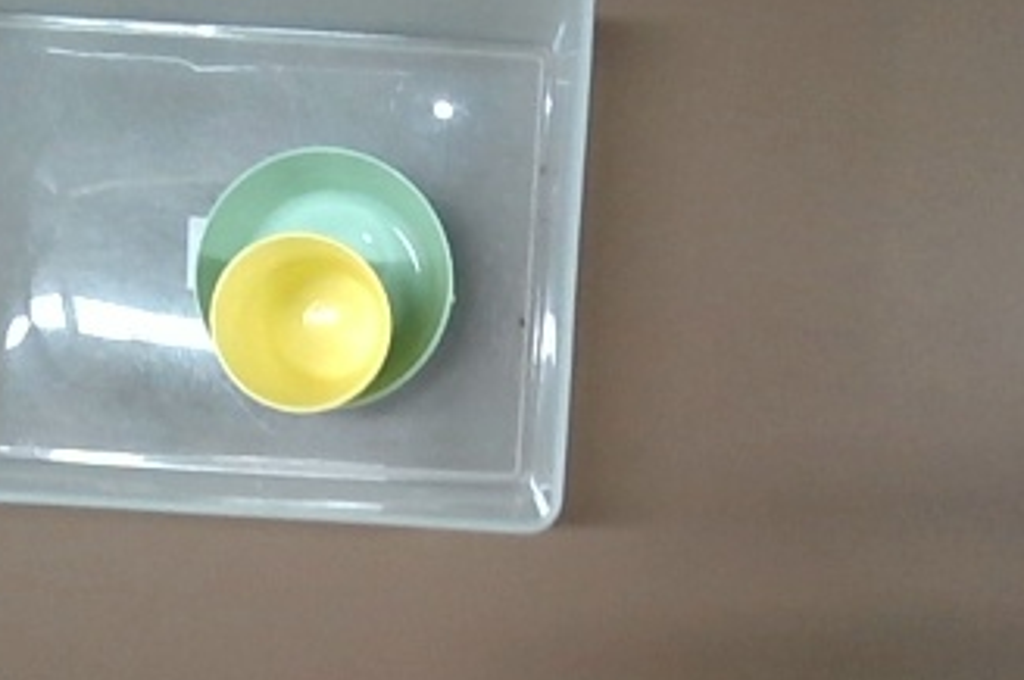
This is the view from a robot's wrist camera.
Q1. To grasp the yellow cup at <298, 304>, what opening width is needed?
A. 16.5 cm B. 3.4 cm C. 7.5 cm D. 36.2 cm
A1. C

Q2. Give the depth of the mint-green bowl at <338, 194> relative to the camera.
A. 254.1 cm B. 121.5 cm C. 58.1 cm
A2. C

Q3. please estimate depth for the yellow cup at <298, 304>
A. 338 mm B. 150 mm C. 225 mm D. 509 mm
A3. D

